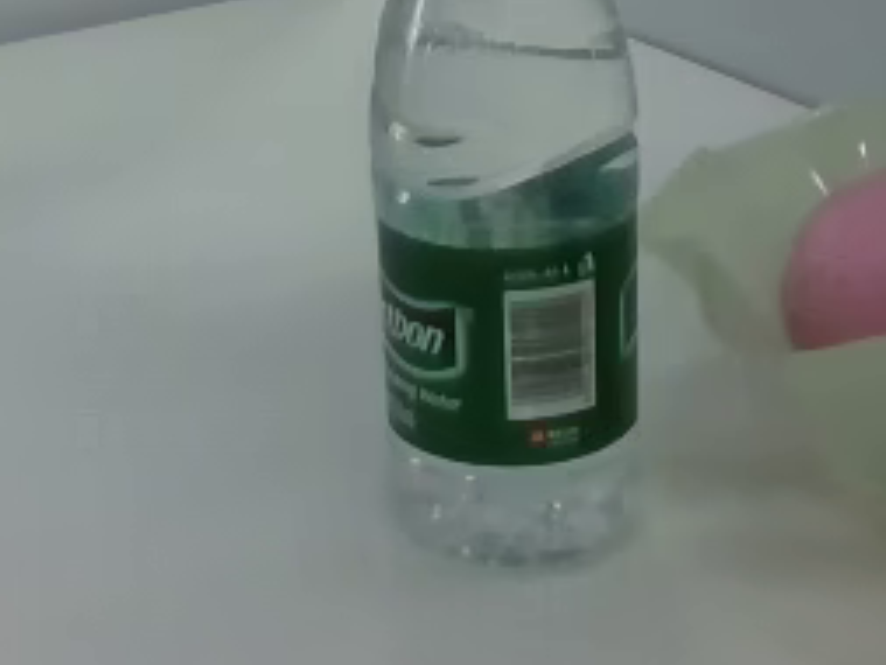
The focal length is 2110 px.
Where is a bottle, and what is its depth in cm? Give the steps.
Pixel: (502, 71)
Endpoints: (372, 168), (635, 168)
Span in the image = 635 − 372 = 263 px
Actual span ≈ 5.7 cm
Depth = focal length × actual span ÷ span in the image = 2110 × 5.7 ÷ 263 = 45.7 cm
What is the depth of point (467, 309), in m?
0.46
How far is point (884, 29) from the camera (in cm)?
72.1
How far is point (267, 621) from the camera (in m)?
0.47
